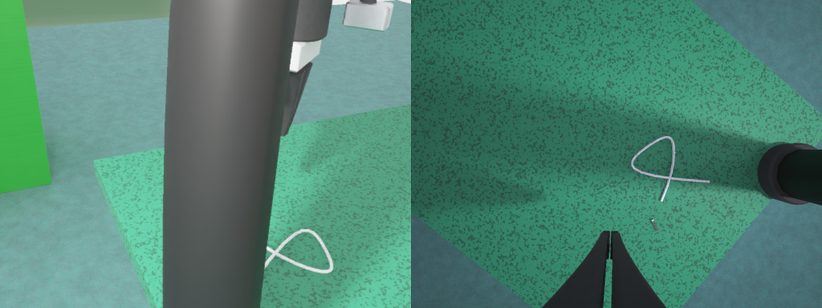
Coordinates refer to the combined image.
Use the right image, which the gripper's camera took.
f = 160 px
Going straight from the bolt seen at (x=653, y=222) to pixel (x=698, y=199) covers 3.1 in.
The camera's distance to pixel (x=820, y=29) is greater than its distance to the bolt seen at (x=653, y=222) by 32.6 in.
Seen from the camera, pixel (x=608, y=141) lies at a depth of 9.4 in.
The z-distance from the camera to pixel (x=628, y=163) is 9.5 in.
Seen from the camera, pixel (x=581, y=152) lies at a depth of 9.4 in.
